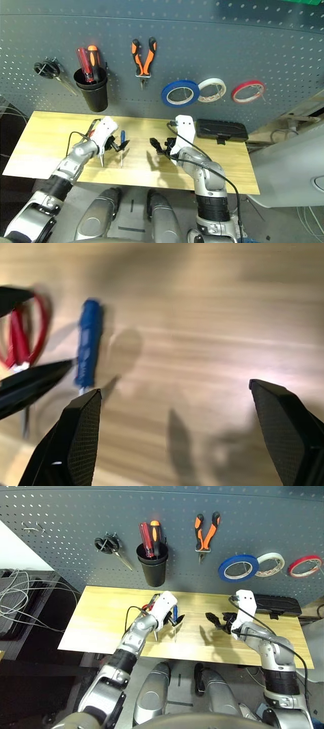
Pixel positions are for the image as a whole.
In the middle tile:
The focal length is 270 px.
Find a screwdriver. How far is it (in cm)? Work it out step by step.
Position in the image: (89, 340)
Opposite edges: (78, 346), (99, 347)
Size in the image = √((99 - 78)² + (347 - 346)²) = 21 px
Actual size ≈ 2.0 cm
Distance from the camera = focal length × actual size / size in the image = 270 × 2.0 / 21 = 25.7 cm
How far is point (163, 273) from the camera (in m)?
0.25
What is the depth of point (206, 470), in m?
0.22
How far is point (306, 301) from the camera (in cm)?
21.1
